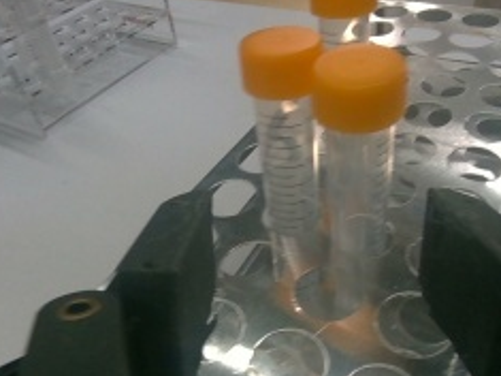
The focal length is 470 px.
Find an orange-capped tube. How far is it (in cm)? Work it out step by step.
Location: (346, 22)
Endpoints: (312, 10), (374, 10)
Size in pixels = 374 − 312 = 62 px
Real size ≈ 1.9 cm
Depth = focal length × real size / size in pixels = 470 × 1.9 / 62 = 14.4 cm
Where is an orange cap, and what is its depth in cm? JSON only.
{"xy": [280, 50], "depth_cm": 10.8}
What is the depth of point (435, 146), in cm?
16.6
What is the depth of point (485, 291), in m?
0.078
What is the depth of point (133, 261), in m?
0.075
